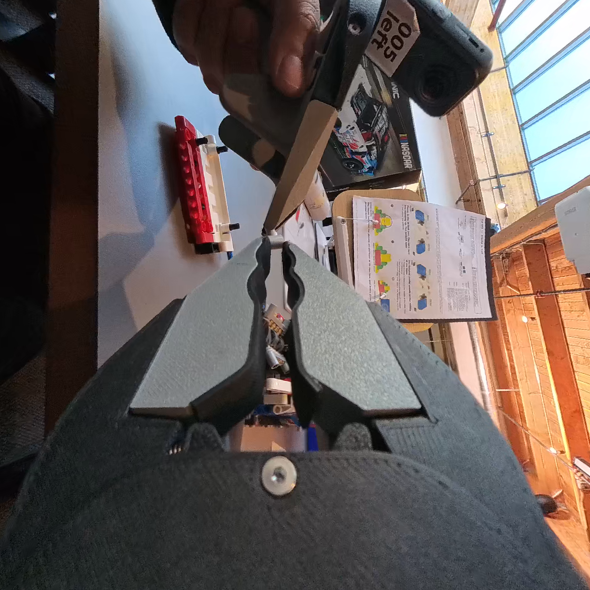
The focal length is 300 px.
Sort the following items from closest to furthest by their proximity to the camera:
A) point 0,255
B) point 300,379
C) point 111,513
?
point 111,513 < point 300,379 < point 0,255

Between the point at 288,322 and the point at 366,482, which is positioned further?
the point at 288,322

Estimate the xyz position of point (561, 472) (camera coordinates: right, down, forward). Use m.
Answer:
(3.981, 2.624, 4.934)

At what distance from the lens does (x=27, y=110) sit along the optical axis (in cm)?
23.9

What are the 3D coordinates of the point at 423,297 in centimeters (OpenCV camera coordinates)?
(30.2, 0.3, 72.1)

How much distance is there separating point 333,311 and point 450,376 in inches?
1.36

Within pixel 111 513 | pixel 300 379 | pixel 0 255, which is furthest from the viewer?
pixel 0 255

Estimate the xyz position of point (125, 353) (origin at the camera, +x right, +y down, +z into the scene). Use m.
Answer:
(-0.044, 0.015, 0.075)

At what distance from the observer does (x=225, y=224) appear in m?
0.243

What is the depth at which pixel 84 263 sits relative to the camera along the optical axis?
134 millimetres

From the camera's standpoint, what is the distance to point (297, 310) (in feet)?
0.314

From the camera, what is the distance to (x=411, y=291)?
713mm

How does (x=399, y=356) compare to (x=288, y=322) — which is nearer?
(x=399, y=356)

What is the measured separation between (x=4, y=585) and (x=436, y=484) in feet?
0.215

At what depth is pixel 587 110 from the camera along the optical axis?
4.406 meters

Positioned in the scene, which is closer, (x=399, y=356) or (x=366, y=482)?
(x=366, y=482)

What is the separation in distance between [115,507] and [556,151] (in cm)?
674.6

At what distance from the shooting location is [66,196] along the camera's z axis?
0.450 feet

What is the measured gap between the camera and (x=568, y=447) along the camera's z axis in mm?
4382

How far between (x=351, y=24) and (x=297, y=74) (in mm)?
31

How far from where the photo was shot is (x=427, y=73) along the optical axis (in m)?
0.190

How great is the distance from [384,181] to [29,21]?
1.009m

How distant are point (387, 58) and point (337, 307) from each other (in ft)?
0.657
